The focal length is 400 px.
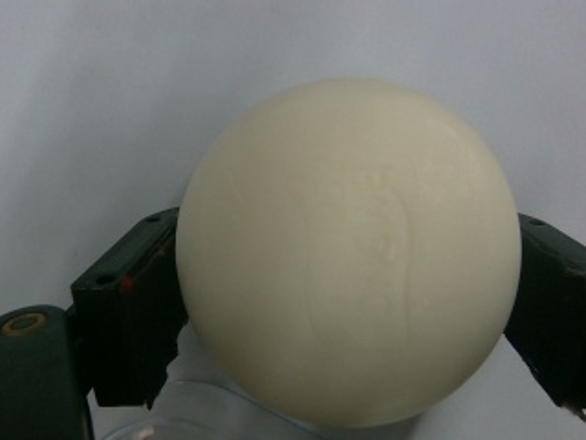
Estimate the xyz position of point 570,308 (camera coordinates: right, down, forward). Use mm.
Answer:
(49, 16, 69)

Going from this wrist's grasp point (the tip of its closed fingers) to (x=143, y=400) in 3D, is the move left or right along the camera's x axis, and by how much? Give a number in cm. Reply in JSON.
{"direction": "left", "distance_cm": 4.0}

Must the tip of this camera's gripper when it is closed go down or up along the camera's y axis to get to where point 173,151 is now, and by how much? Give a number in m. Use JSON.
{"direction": "up", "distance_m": 0.026}

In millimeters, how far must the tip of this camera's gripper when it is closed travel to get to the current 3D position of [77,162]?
77

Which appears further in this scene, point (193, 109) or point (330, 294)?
point (193, 109)

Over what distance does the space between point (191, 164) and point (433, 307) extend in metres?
0.076

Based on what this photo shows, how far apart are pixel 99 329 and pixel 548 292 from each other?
8.1 centimetres

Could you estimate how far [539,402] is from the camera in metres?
0.106

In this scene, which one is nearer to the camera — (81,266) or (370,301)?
(370,301)

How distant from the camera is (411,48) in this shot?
0.108 meters

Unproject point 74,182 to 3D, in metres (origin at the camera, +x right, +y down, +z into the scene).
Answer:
(-0.062, -0.011, 0.113)

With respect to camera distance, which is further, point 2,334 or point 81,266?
point 81,266

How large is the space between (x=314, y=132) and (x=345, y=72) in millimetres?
52

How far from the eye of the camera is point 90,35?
113 millimetres

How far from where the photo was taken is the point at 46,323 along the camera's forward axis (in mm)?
65

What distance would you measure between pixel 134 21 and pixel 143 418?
11.2 cm

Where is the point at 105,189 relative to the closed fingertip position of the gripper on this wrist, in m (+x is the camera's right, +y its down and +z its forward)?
(-0.066, -0.015, 0.001)

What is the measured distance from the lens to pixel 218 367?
11.1 cm

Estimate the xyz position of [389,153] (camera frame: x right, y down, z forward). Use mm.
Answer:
(16, -11, 65)

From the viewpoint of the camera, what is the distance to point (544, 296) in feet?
0.244

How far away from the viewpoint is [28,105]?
0.374 feet

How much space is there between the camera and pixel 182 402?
111 millimetres

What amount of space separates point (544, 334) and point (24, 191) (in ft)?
0.442

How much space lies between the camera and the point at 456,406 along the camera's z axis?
0.107m

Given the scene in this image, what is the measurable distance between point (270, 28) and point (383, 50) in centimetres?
3.2
